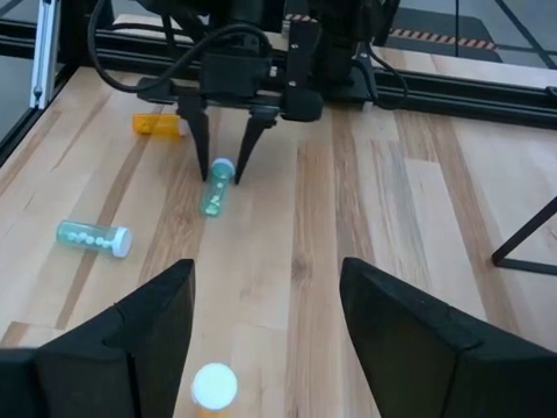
If an outpainting tool extended the scene outward past the white cap seen at (x=215, y=381), away from the bottle seen at (x=92, y=237), which border would grow, left or right? Format: JSON Answer: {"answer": "right"}
If this photo were rotated 180 degrees, which would then sit nearer the top edge, the white cap seen at (x=215, y=381) or the bottle seen at (x=92, y=237)? Format: JSON Answer: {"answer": "the white cap"}
With a barrier placed midway between the white cap seen at (x=215, y=381) and the bottle seen at (x=92, y=237), which side of it in the image, right or left, would the arm reach to grab the bottle seen at (x=92, y=237)? Format: JSON Answer: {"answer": "left"}
If each object's y is its pixel distance from the top edge of the image, which is farther from zero, the white cap seen at (x=215, y=381) or the bottle seen at (x=92, y=237)? Format: JSON Answer: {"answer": "the white cap"}
